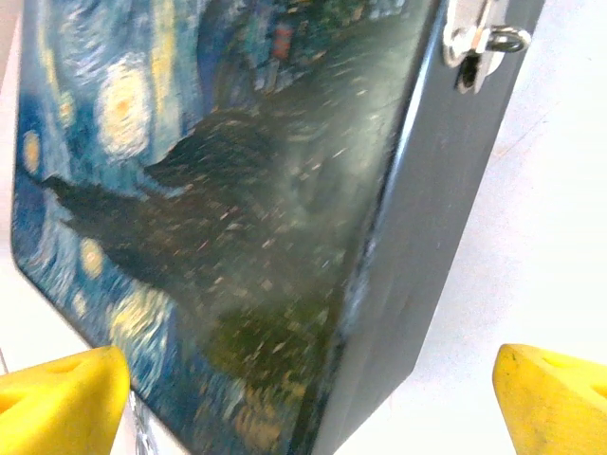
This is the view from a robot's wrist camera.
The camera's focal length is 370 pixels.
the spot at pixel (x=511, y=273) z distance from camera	5.1 inches.
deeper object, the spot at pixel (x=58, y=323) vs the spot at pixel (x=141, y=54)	The spot at pixel (x=58, y=323).
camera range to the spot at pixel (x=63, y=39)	5.2 inches.
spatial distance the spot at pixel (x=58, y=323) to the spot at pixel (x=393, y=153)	16.0 inches.
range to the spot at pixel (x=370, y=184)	2.6 inches.
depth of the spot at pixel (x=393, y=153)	2.5 inches.
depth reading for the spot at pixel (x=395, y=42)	2.4 inches.
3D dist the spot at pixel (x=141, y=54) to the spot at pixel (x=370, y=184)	3.2 inches.
